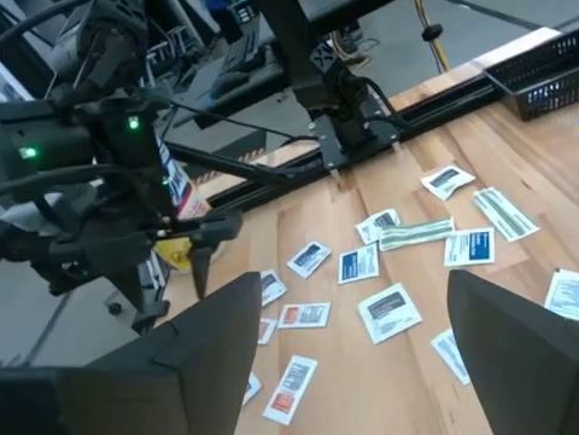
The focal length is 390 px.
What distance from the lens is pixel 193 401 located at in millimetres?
63

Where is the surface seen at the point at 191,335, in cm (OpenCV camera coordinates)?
(-1.7, 2.0, 6.8)

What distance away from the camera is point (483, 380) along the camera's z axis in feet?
0.28

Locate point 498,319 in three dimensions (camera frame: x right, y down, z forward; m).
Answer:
(0.044, 0.021, 0.077)

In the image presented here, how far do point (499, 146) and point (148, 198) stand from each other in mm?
434

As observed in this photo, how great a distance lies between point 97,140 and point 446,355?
0.36 meters

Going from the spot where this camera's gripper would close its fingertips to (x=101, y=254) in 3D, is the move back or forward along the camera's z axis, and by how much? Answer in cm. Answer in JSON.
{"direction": "forward", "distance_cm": 22.3}

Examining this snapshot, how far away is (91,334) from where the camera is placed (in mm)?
2242

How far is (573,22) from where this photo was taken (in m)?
2.35

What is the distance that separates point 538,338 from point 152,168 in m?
0.36

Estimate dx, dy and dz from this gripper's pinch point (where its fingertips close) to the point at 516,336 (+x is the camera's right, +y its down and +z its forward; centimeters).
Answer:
(2.4, 0.4, -3.6)

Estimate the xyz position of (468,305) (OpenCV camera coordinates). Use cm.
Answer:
(4.3, 2.1, 9.0)

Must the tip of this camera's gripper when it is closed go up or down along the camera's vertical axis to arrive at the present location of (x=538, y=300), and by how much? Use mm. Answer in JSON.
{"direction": "down", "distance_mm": 53}

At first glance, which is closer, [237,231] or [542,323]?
[542,323]

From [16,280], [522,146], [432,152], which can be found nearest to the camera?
[522,146]

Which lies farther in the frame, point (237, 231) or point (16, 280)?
point (16, 280)

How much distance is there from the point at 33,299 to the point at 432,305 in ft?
10.83

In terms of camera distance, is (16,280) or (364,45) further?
(364,45)

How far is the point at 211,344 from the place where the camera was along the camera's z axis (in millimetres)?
69

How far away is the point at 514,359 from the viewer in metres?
0.07

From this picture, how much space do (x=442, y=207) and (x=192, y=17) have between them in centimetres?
572.3

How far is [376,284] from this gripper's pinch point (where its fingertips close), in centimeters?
33.0

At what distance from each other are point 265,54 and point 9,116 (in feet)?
3.02

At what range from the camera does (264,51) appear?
1.14 m

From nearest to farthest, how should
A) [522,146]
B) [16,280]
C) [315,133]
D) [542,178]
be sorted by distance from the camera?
[542,178] < [522,146] < [315,133] < [16,280]

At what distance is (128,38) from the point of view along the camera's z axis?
34.2 cm

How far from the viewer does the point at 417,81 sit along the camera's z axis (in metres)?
2.70
